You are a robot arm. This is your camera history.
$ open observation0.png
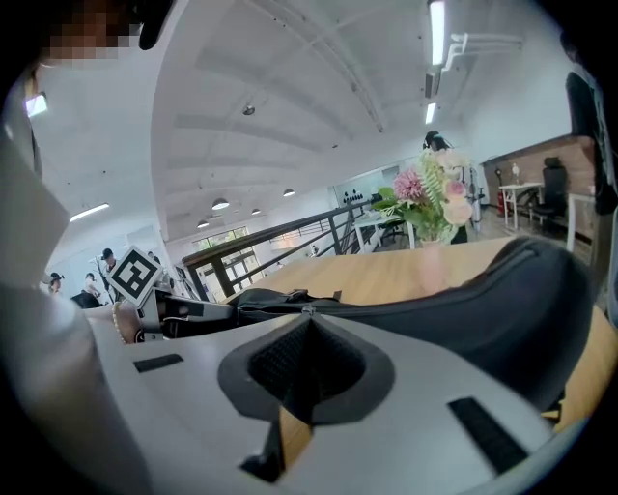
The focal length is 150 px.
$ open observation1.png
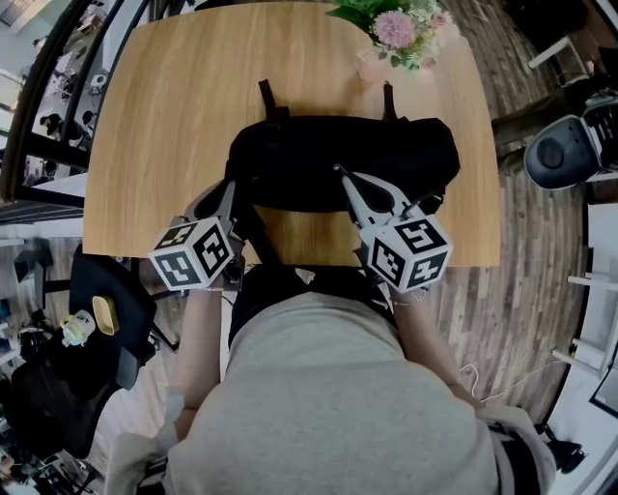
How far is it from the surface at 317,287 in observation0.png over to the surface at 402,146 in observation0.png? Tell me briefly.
Approximately 5.87 metres.
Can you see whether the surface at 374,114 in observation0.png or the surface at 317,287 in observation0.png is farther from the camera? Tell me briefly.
I'd go with the surface at 374,114 in observation0.png.
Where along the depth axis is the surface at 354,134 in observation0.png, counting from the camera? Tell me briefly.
4.23 metres from the camera.
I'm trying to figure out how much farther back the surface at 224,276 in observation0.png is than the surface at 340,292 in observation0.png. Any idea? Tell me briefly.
Close to 0.34 metres.
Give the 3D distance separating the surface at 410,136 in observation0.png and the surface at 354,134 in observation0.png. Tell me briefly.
Somewhere around 1.91 metres.
